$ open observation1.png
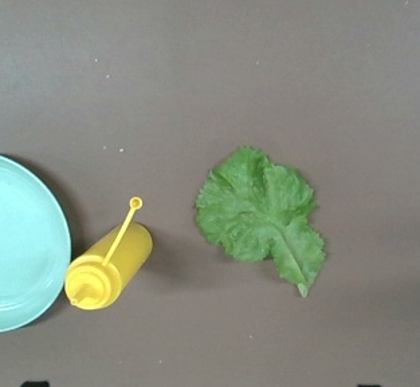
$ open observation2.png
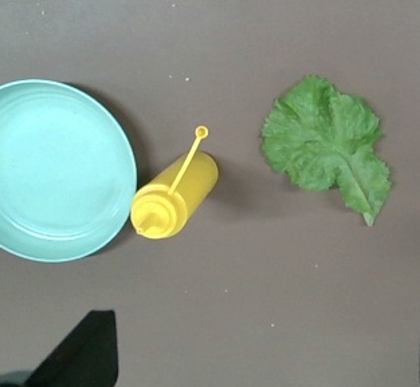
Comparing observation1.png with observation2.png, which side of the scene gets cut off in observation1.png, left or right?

Left

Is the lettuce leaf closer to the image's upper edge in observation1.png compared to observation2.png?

No

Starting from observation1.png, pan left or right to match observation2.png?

Left

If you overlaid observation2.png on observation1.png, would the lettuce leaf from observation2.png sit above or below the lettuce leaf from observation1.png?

Above

